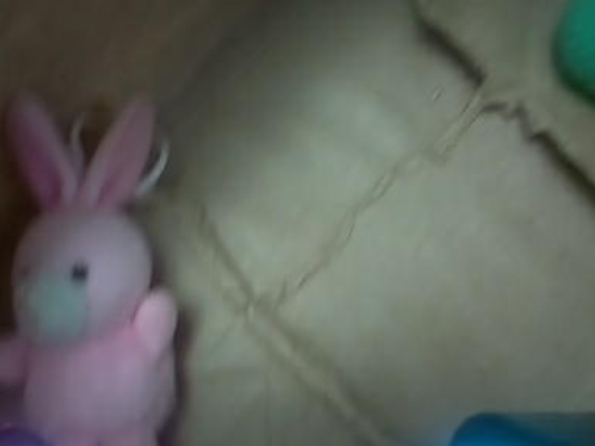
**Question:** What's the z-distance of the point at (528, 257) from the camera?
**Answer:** around 17.8 cm

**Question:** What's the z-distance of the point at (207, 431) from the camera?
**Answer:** around 16.3 cm

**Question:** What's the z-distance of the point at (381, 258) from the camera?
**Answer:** around 17.7 cm

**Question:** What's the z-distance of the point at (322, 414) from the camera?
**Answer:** around 16.4 cm

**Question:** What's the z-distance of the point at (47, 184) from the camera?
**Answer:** around 14.5 cm

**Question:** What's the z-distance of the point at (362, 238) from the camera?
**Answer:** around 17.9 cm

